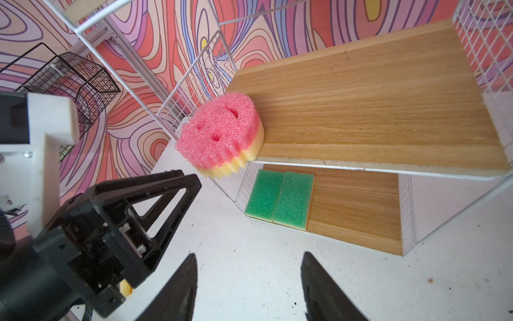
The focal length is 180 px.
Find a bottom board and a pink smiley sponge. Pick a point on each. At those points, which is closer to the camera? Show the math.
Bottom board: pixel (355, 211), depth ≈ 35.4 cm
Pink smiley sponge: pixel (220, 142), depth ≈ 19.7 cm
Comparison: 19.7 < 35.4
Closer to the camera: pink smiley sponge
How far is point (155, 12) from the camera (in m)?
0.534
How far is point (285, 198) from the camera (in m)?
0.403
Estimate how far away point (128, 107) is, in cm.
67.7
